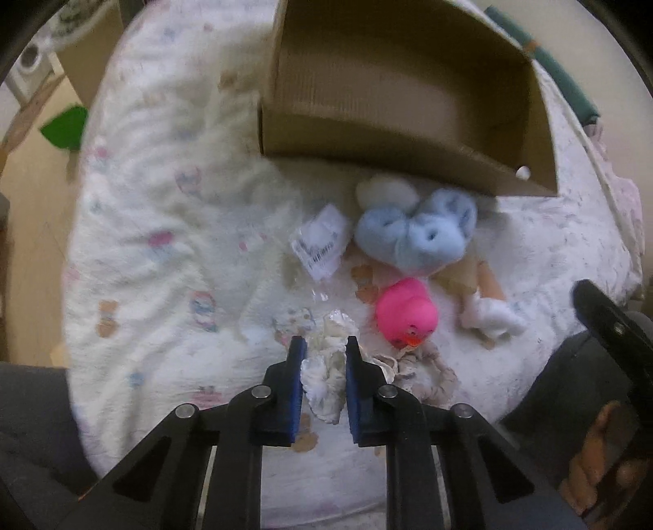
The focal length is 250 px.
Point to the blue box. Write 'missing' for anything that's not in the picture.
missing
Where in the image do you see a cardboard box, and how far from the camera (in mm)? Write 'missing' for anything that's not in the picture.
(392, 102), 207 mm
